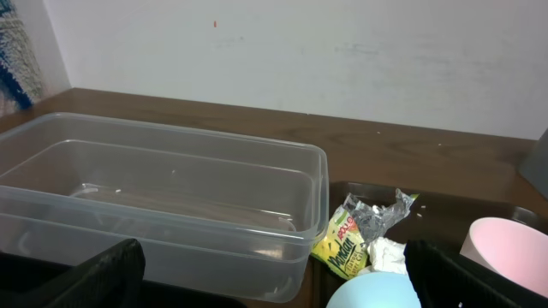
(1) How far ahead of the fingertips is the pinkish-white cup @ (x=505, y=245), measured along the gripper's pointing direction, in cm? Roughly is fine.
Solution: 10 centimeters.
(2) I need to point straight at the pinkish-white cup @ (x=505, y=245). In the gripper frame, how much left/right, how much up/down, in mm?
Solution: 192 millimeters right, 97 millimeters down.
